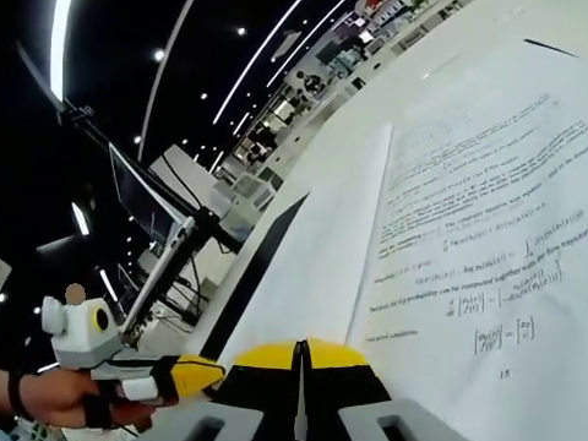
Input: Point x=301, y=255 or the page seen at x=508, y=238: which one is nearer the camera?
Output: I'd say the page seen at x=508, y=238.
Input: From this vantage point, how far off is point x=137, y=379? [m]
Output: Its depth is about 0.158 meters.
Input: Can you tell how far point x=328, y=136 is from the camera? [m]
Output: The camera is 0.684 meters from point x=328, y=136.
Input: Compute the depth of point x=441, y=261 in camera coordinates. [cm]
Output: Around 9.7 centimeters.
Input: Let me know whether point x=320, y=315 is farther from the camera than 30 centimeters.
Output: no
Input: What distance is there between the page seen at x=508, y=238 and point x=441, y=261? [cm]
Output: ~3.2 centimeters
